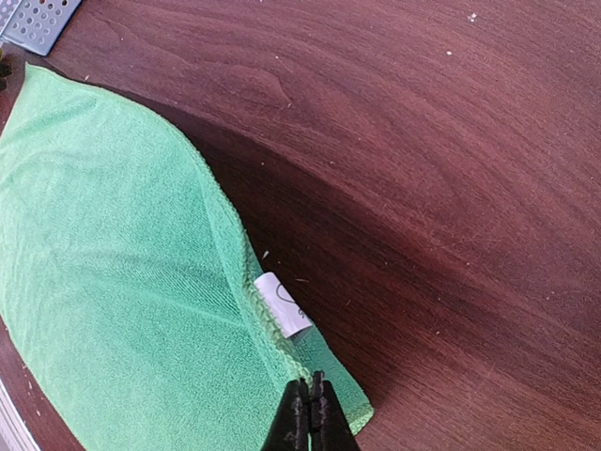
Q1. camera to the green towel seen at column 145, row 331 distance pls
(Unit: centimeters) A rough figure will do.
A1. 18 centimeters

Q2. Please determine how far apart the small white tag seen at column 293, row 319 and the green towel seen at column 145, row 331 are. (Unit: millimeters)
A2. 127 millimeters

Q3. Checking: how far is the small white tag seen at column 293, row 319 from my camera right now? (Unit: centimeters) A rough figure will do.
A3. 12 centimeters

